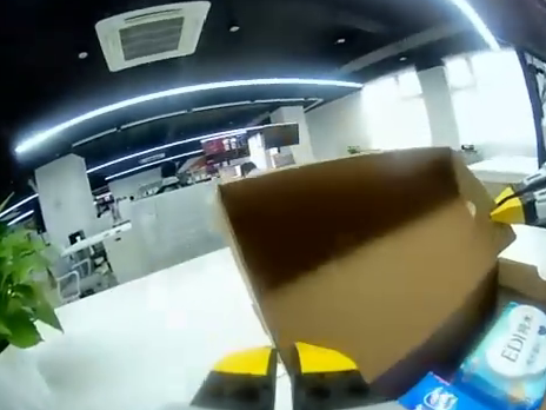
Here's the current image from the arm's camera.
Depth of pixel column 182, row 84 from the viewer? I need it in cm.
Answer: around 313 cm
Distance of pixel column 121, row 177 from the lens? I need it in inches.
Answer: around 187 in
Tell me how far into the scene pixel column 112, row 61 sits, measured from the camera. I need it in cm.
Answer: around 177 cm
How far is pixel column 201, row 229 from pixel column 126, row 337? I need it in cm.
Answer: around 62 cm
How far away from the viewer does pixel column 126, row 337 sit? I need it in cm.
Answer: around 38 cm
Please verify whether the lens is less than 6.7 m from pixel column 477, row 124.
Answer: yes
